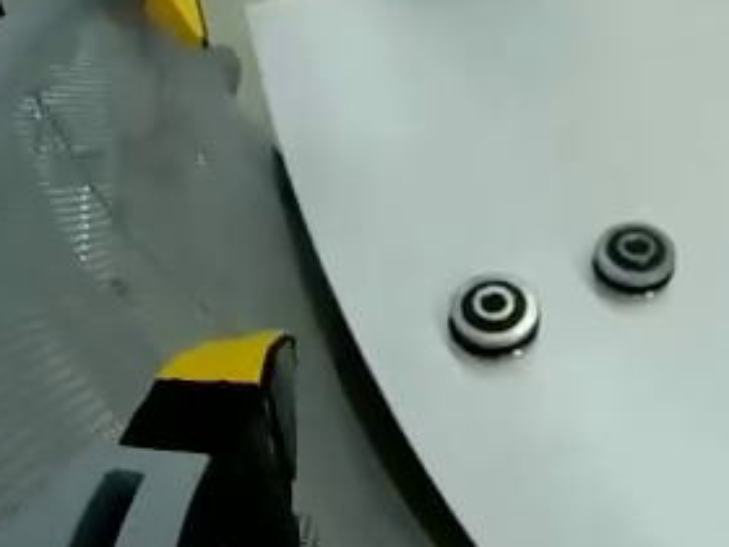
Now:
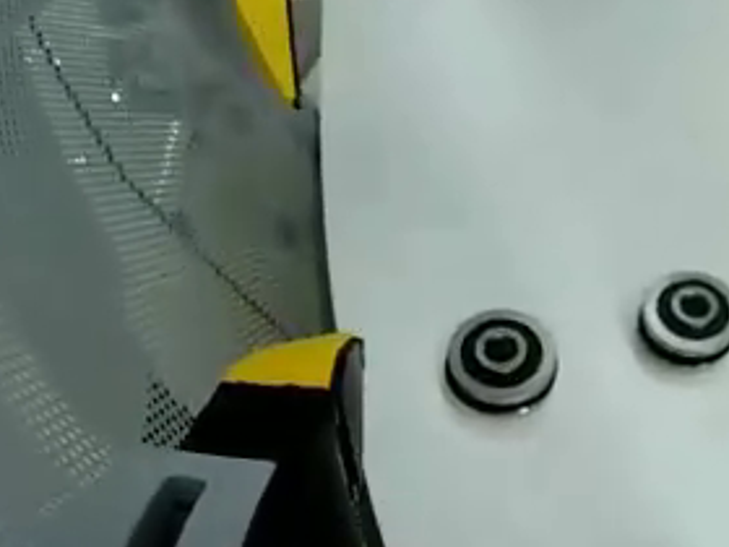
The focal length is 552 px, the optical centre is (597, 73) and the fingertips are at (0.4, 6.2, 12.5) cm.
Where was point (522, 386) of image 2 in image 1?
[514, 330]
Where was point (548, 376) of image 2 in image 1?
[533, 320]
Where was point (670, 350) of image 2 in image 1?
[622, 283]
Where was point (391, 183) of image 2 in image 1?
[357, 183]
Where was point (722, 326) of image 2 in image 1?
[661, 260]
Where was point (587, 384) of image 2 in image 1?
[562, 321]
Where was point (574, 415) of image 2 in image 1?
[558, 350]
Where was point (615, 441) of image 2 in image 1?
[596, 369]
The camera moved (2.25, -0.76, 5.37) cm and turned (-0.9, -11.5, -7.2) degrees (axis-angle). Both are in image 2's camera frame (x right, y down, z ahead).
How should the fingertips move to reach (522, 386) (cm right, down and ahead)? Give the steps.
In image 1: (514, 330)
Lens distortion: too large to triangulate
Depth ≈ 17.5 cm
Right of the camera ≈ -2.7 cm
Down from the camera ≈ 11.3 cm
From the fingertips = (right, down, depth) - fingertips = (-2.7, 11.3, 17.5) - (0.4, 6.2, 12.5) = (-3.1, 5.1, 5.0) cm
Between the fingers? no
